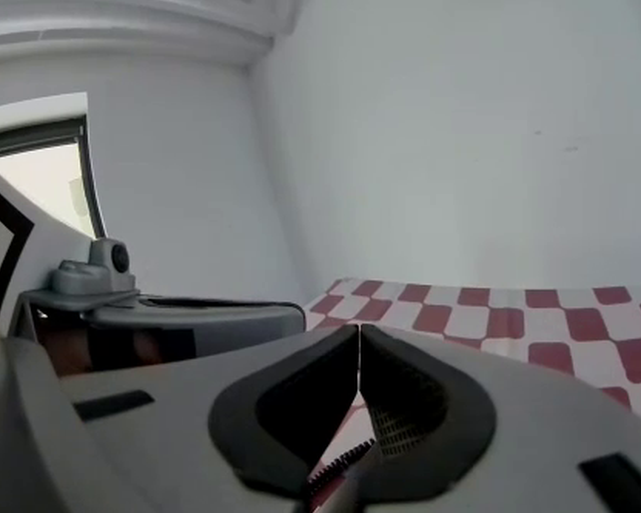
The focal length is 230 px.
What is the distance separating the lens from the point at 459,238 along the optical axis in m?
0.912

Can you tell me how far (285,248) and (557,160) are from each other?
5.295 ft

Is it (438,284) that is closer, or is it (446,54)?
(446,54)

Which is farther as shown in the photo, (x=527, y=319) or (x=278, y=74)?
(x=278, y=74)

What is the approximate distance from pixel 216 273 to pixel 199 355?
134.4 centimetres

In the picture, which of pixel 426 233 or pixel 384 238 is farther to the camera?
pixel 384 238

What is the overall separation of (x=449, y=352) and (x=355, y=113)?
1.154 meters

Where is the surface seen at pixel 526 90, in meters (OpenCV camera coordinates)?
(0.730, -0.572, 0.494)

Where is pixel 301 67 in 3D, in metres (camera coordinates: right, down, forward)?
(-0.146, -1.041, 1.041)

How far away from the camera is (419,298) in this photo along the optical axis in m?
0.501

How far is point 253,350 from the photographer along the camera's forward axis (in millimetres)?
85

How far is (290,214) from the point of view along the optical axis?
1564 millimetres

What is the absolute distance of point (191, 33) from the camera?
2.666 ft

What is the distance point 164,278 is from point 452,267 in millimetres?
1407

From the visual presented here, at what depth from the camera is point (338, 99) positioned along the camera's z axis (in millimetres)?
994

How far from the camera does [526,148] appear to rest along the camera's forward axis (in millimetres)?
593

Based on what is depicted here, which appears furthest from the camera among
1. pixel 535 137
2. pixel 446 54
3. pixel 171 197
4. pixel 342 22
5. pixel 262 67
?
pixel 262 67

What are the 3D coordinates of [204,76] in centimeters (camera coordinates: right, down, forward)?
(-76.6, -105.4, 111.8)

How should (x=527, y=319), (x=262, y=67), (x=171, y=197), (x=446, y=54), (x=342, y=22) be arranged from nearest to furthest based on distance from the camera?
(x=527, y=319) → (x=446, y=54) → (x=342, y=22) → (x=171, y=197) → (x=262, y=67)

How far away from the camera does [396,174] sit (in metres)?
0.980

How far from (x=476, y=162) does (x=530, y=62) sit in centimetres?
45.0

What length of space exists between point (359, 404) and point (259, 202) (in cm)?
140.2

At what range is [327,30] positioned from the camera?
2.785ft
